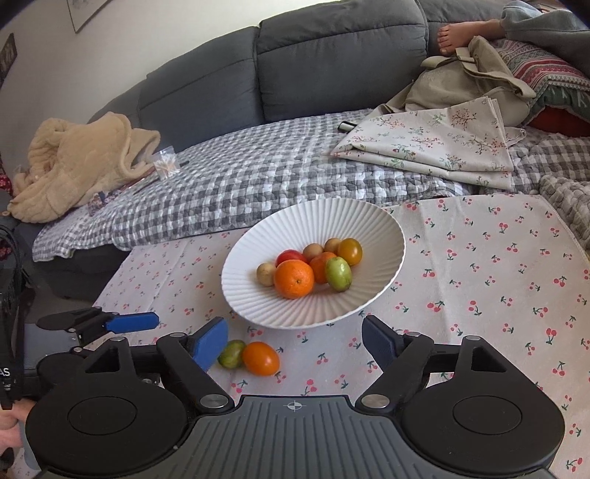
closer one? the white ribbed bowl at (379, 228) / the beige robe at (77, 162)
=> the white ribbed bowl
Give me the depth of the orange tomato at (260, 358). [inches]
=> roughly 9.5 inches
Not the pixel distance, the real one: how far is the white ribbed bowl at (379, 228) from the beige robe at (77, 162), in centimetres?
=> roughly 125.0 centimetres
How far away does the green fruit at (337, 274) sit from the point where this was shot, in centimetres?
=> roughly 27.1 centimetres
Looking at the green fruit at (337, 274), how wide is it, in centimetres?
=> roughly 2.7 centimetres
